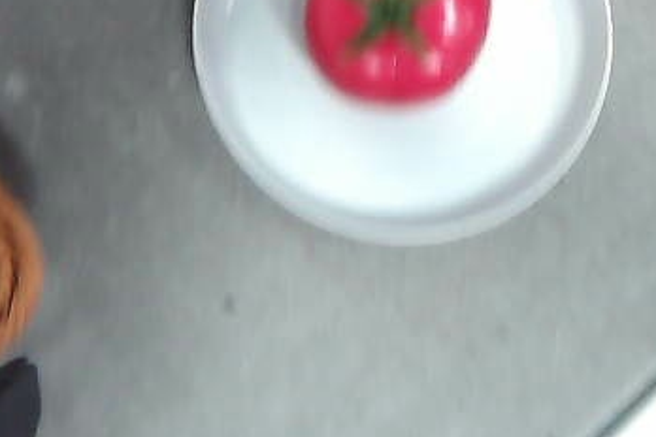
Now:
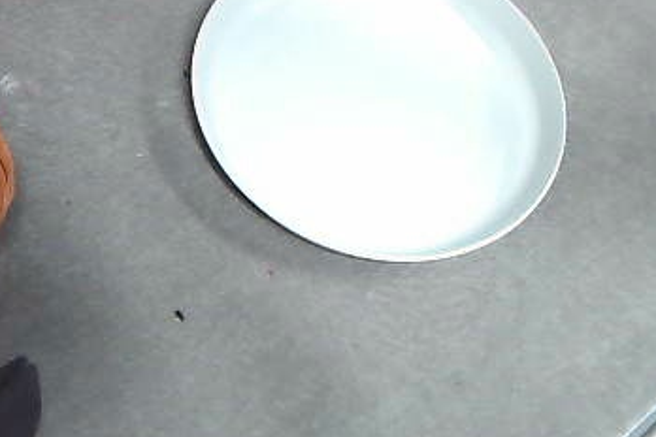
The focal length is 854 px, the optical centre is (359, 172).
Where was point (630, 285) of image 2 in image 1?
out of view
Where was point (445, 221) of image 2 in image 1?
[480, 169]
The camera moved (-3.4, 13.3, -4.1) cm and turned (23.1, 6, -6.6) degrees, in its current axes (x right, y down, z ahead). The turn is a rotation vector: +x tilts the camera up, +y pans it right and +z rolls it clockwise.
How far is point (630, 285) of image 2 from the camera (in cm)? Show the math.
Match in image 1: out of view, so can't triangulate
Estimated depth ~ 41.2 cm
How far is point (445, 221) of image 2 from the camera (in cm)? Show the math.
Match in image 1: (480, 169)
Lens distortion: small
With the camera's turn undone = (480, 169) rotated by (-23.1, -6, 6.6) degrees = (374, 541)
Shift in y = 541 - 221 = 320 px
Pixels from centre = 541 - 172 = 369 px
Depth = (focal length * move down - pixels from centre * move ahead) / shift = (854 * 13.3 - 369 * (-4.1)) / 320 = (11358.2 - (-1512.9)) / 320 = 12871.1 / 320 = 40.2 cm
